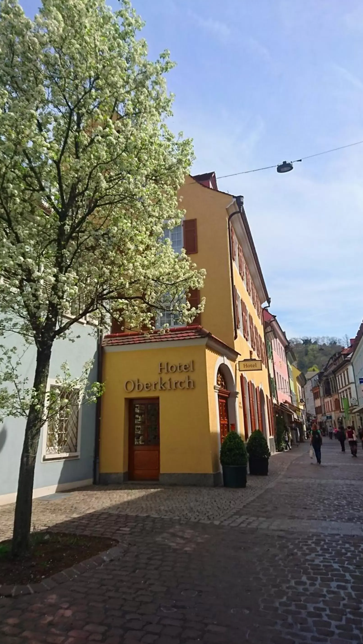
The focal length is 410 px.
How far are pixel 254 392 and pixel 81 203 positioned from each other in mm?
15291

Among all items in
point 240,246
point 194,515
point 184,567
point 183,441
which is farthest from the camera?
point 240,246

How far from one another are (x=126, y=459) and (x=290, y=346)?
131 ft

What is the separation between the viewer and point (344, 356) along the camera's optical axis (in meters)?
56.7

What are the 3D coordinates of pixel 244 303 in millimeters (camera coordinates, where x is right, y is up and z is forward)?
(2917, 837, 18871)

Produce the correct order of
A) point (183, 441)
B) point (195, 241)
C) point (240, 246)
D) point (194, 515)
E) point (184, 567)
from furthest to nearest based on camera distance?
point (240, 246) > point (195, 241) > point (183, 441) > point (194, 515) > point (184, 567)

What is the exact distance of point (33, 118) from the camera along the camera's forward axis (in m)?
4.95

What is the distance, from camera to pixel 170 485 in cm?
1105

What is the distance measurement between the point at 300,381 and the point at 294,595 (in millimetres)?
74396

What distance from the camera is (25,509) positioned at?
507cm

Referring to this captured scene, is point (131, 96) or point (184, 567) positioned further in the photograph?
point (131, 96)

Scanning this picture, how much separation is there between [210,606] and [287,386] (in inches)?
1625

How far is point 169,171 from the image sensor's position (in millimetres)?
6488

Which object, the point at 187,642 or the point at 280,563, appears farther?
the point at 280,563

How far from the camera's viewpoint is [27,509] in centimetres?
509

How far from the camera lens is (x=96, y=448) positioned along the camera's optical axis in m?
11.9

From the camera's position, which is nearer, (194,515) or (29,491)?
(29,491)

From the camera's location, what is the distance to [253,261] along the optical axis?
22.3 m

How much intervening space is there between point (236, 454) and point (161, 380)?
9.38 feet

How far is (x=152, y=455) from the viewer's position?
1180 cm

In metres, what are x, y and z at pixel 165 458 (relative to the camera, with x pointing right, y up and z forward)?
(-0.43, -3.74, 11.26)

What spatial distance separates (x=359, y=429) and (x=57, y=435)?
37079 mm

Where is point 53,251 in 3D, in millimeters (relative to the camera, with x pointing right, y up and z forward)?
(-1731, 960, 5530)
